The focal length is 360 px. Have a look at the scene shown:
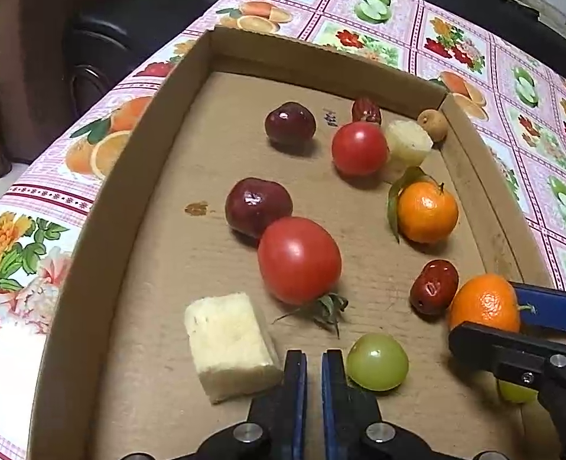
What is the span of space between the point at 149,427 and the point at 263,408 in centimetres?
4.9

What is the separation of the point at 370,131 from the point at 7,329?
202 mm

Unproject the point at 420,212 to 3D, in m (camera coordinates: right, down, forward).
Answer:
(0.068, -0.010, 0.172)

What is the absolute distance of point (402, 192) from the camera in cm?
17.9

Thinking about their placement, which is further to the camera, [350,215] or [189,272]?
[350,215]

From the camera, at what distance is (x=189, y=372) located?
122 millimetres

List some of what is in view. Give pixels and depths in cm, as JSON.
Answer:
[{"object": "orange", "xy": [484, 303], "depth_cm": 13.1}, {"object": "cardboard tray", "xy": [106, 210], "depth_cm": 12.8}, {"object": "pale cube", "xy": [228, 346], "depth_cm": 10.3}, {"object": "armchair", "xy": [54, 16], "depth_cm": 85.7}]

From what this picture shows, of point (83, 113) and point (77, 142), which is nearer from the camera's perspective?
point (77, 142)

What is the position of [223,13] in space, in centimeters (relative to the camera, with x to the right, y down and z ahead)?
(-7.1, -24.3, 35.3)

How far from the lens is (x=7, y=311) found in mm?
118

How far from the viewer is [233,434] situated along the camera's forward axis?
7.4cm

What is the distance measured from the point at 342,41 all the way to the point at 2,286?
38.0cm

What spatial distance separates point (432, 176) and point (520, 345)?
0.515 feet

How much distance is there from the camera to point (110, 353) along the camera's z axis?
120 mm

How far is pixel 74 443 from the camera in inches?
3.44

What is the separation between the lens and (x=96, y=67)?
1021 mm

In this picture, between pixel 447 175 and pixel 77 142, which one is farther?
pixel 447 175

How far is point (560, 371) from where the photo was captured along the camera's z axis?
83mm
